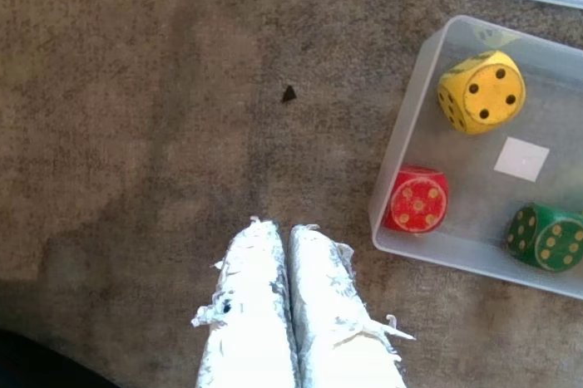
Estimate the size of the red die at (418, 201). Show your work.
Physical size ≈ 5.4 cm
Opposite edges: (409, 233), (428, 168)
Apparent size = √((428 − 409)² + (233 − 168)²) = 68 px
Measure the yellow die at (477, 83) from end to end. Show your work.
Physical size ≈ 5.6 cm
Opposite edges: (465, 60), (498, 125)
Apparent size = √((498 − 465)² + (125 − 60)²) = 73 px
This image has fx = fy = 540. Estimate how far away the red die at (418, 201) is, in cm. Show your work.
Depth = focal length × physical size ÷ apparent size = 540 × 5.4 ÷ 68 = 42.9 cm
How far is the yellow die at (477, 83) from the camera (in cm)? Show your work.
Depth = focal length × physical size ÷ apparent size = 540 × 5.6 ÷ 73 = 41.4 cm
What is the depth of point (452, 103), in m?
0.425
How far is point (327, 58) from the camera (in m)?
0.449
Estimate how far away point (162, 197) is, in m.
0.495
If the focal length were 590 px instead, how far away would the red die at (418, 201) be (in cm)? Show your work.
Depth = focal length × physical size ÷ apparent size = 590 × 5.4 ÷ 68 = 46.9 cm
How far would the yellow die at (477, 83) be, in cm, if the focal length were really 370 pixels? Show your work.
Depth = focal length × physical size ÷ apparent size = 370 × 5.6 ÷ 73 = 28.4 cm
